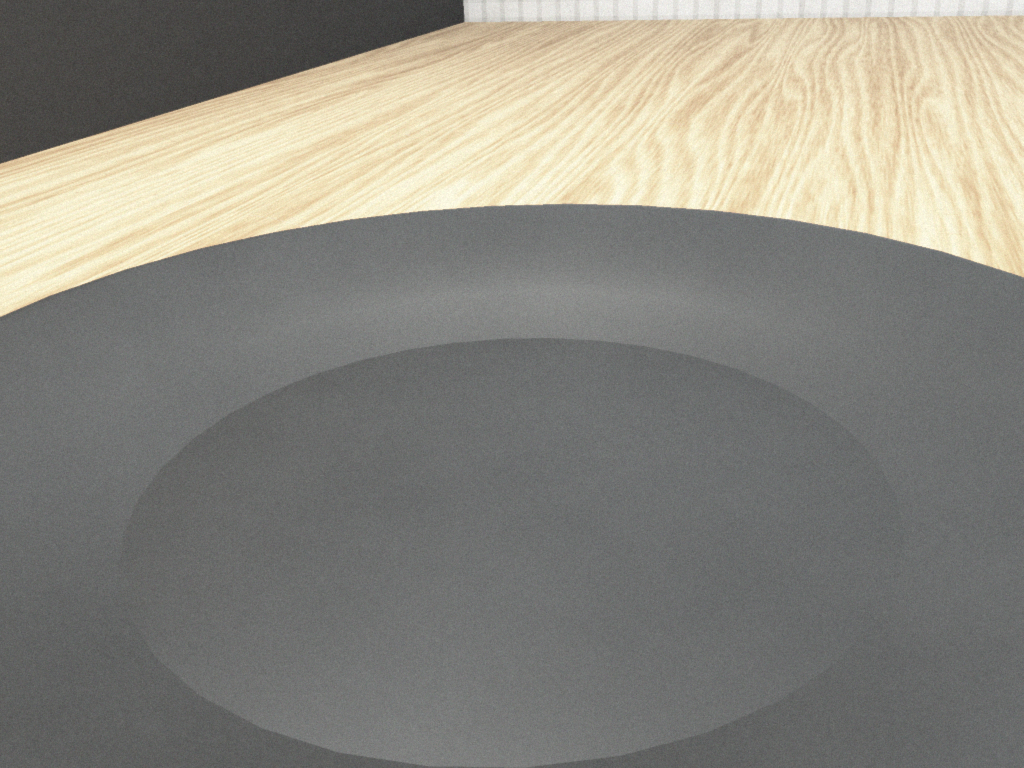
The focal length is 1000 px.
How much distance separates the camera from the spot at column 23, row 298? No need to be exact. Write numbers in words. Three hundred eleven millimetres.
How far into the scene is the spot at column 238, row 310, counting from the camera? No need to be exact. Write numbers in words. Two hundred fifty-one millimetres.
Any idea how far the spot at column 562, row 274 is from the spot at column 533, row 324? No need to be exact. Write numbers in words. Twenty-one millimetres.
How far does the camera sit from the spot at column 562, row 274? No need to be exact. Write numbers in words. Two hundred seventy-one millimetres.
Determine whether the spot at column 533, row 324 or the spot at column 205, row 398 is closer to the camera. The spot at column 205, row 398.
Checking: how far is the spot at column 846, row 103 from my camera right now? No need to be exact. Write numbers in words. Five hundred fifty millimetres.
Tell me how far into the scene the spot at column 863, row 252 sits, measured from the camera. No need to be exact. Write numbers in words. Two hundred forty-seven millimetres.
